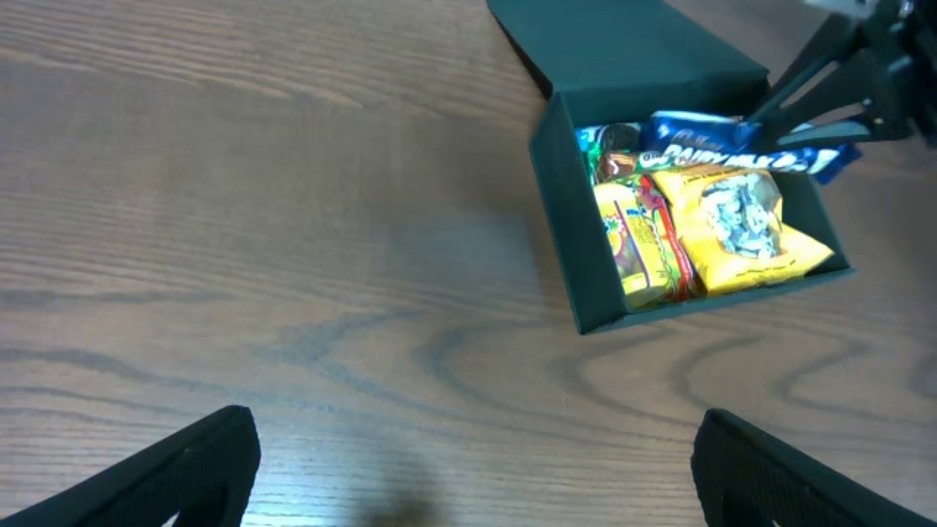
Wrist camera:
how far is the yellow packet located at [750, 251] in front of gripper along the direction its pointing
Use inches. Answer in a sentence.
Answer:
Along the tool axis, the yellow packet located at [750, 251] sits beyond the tool tip by 10.4 inches.
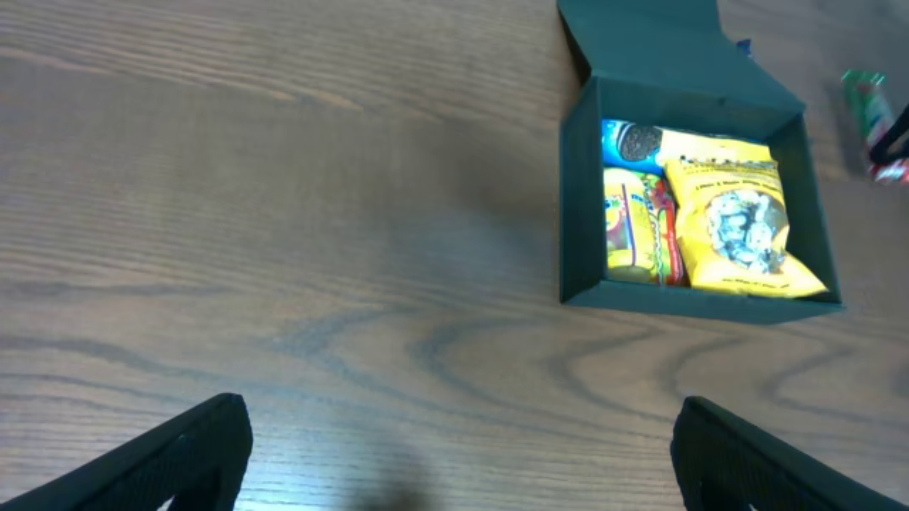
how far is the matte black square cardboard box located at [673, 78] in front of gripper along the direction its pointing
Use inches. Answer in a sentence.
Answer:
Along the tool axis, the matte black square cardboard box located at [673, 78] sits beyond the tool tip by 14.4 inches.
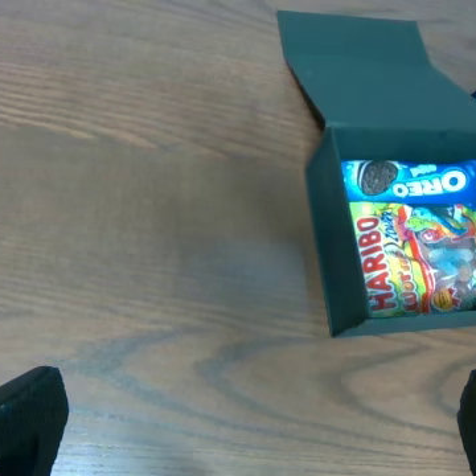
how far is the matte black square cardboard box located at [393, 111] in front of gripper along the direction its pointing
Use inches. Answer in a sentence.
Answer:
Along the tool axis, the matte black square cardboard box located at [393, 111] sits beyond the tool tip by 15.3 inches.
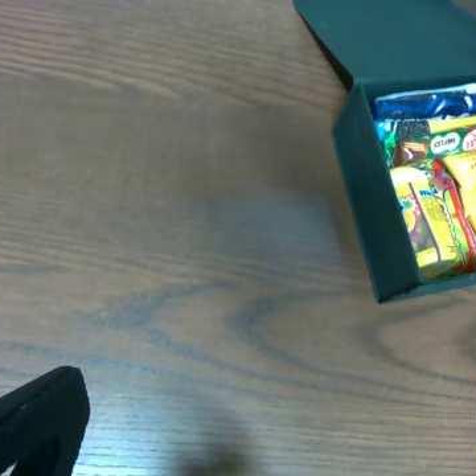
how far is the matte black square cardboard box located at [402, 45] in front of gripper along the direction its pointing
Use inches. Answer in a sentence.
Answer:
Along the tool axis, the matte black square cardboard box located at [402, 45] sits beyond the tool tip by 16.6 inches.
